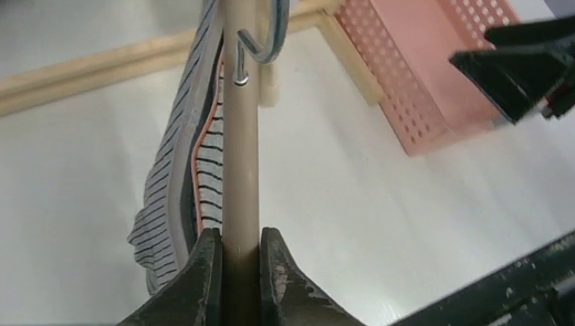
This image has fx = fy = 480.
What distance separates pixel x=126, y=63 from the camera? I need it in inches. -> In this image, the depth of pixel x=126, y=63 is roughly 18.7 in.
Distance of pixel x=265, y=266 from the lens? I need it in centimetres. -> The distance from the camera to pixel x=265, y=266 is 10.8 cm.
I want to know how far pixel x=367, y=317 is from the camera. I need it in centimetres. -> The z-distance from the camera to pixel x=367, y=317 is 48.8 cm.
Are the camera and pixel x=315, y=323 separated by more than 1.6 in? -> yes
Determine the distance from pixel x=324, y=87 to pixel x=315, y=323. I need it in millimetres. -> The distance separating pixel x=324, y=87 and pixel x=315, y=323 is roughly 527 mm.
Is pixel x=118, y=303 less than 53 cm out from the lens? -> yes
